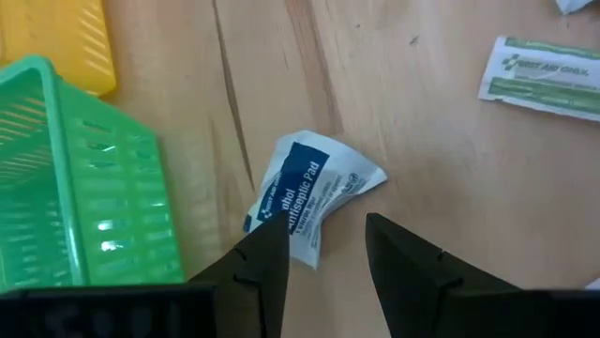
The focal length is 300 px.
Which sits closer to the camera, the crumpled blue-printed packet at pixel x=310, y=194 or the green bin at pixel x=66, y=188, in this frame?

green bin

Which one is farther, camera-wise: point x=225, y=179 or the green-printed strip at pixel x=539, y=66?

point x=225, y=179

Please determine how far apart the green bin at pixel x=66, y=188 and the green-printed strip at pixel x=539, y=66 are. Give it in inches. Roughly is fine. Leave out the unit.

6

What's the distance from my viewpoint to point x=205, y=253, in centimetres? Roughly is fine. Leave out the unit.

14

